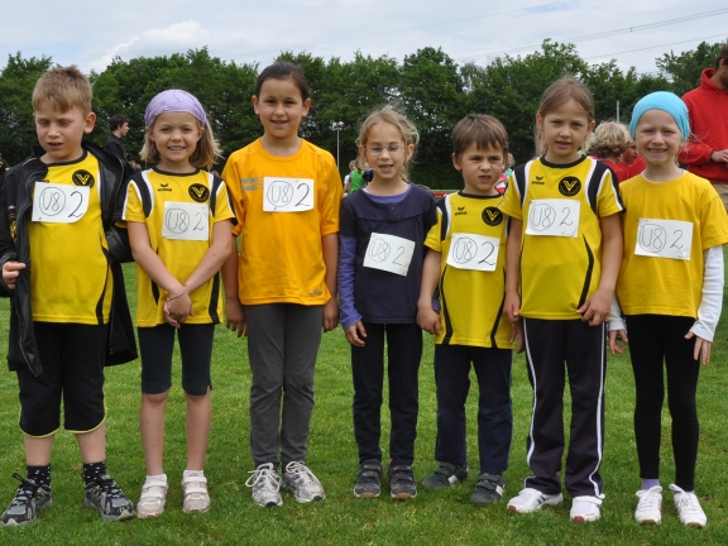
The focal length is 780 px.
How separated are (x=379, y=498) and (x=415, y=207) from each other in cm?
125

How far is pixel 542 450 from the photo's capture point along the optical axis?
3224 mm

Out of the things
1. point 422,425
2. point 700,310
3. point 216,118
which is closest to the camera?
point 700,310

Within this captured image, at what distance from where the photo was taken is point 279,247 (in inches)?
127

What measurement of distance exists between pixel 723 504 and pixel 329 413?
2233 millimetres

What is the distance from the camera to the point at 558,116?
3090 mm

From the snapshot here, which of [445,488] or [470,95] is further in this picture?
[470,95]

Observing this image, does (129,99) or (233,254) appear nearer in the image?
(233,254)

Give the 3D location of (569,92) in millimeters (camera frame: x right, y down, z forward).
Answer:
(815, -715, 3098)

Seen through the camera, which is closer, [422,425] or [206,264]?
[206,264]

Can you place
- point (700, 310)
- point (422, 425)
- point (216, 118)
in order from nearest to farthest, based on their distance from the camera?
point (700, 310) → point (422, 425) → point (216, 118)

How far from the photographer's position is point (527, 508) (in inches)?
123

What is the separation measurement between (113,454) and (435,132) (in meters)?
52.4

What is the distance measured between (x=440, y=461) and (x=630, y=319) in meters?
1.06

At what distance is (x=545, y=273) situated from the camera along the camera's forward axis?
3.07 meters

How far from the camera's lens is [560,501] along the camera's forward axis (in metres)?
3.22

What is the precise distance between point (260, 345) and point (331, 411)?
1.57 metres

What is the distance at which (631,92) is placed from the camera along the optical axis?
56379 millimetres

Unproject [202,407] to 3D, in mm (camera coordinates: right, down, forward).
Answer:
(-673, 562, 3246)

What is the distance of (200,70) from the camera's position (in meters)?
56.7

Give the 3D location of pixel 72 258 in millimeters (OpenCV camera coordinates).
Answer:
(-1136, -57, 3024)

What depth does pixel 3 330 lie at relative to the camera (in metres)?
7.16

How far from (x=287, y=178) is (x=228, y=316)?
2.13ft
